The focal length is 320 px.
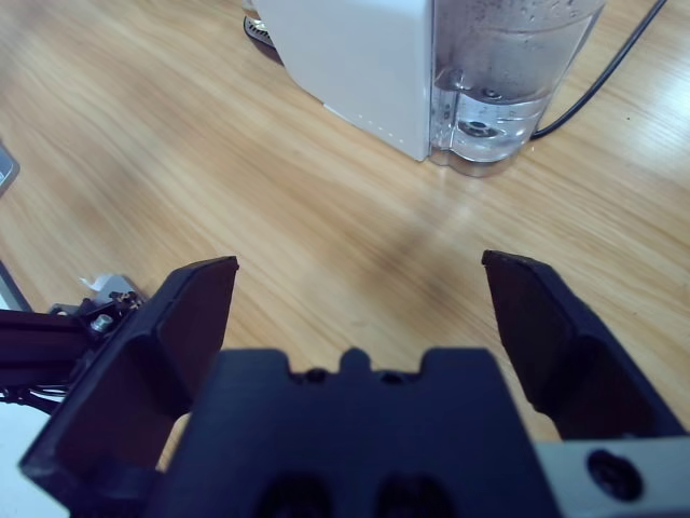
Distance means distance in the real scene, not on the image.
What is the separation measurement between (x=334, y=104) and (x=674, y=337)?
343 millimetres

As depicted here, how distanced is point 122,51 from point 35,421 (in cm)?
46.5

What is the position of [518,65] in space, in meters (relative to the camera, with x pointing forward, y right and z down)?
(0.169, 0.087, -0.111)

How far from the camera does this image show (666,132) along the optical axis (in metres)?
0.259

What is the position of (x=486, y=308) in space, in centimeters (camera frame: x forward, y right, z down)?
(26.1, 10.8, 2.8)

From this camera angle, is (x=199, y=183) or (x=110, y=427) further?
(x=199, y=183)

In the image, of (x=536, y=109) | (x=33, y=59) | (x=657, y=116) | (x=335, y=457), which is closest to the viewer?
(x=335, y=457)

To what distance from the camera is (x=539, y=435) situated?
0.737 ft

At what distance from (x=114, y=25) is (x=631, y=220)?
66.5 centimetres

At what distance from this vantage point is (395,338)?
10.68 inches

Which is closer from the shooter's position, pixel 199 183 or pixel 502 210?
pixel 502 210

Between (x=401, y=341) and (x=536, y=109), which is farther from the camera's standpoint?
(x=401, y=341)

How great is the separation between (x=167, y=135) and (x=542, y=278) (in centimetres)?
42.2

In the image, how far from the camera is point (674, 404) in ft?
0.724

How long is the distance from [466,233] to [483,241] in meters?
0.016

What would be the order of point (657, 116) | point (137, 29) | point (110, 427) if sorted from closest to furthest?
point (110, 427)
point (657, 116)
point (137, 29)

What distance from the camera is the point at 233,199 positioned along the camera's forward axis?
33.4cm

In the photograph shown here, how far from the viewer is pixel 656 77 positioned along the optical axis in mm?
269

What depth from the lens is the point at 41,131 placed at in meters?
0.422

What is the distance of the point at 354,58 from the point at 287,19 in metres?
0.067

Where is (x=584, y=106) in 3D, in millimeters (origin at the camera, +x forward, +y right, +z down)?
(278, 203, -147)

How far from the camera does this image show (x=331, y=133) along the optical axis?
0.326 meters

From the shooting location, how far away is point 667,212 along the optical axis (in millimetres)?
247
